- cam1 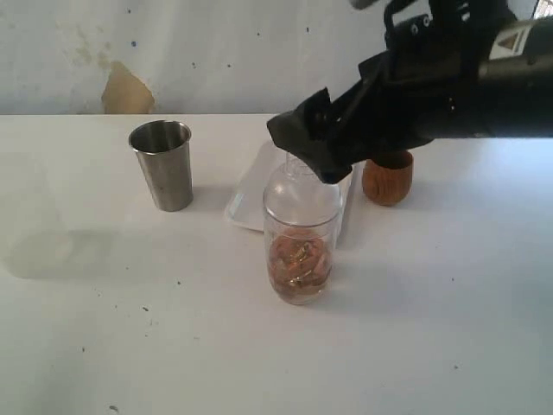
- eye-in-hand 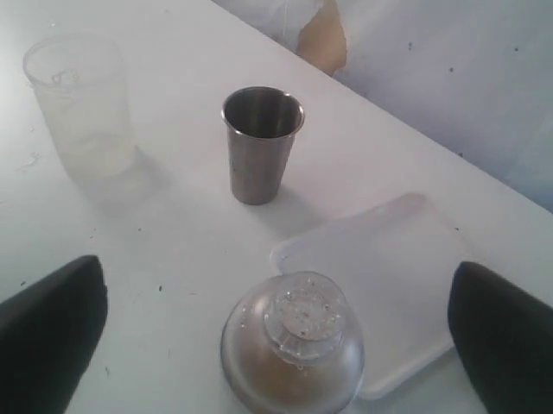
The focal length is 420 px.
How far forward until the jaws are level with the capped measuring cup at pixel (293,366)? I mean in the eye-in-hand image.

7.6 cm

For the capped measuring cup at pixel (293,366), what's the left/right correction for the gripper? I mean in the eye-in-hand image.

0.9 cm right

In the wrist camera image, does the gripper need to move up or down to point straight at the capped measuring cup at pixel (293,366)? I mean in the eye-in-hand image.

down

